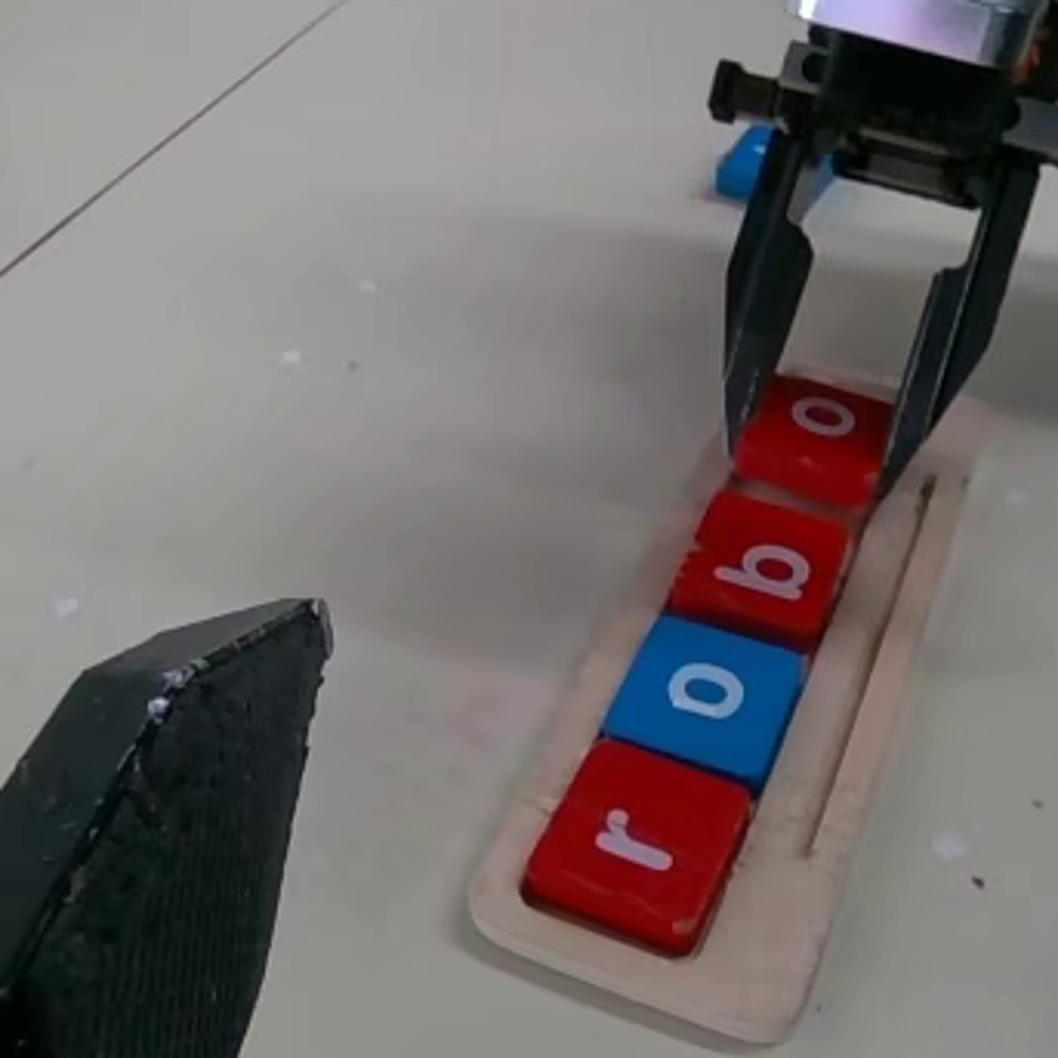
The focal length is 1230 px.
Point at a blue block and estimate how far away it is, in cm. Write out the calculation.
Pixel: (707, 695)
Edge pixels: (630, 669), (784, 724)
Size in the image = √((784 - 630)² + (724 - 669)²) = 164 px
True size ≈ 3.1 cm
Distance = focal length × true size / size in the image = 1230 × 3.1 / 164 = 23.2 cm
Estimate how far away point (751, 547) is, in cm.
25.4
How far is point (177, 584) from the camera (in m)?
0.245
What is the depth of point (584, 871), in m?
0.202
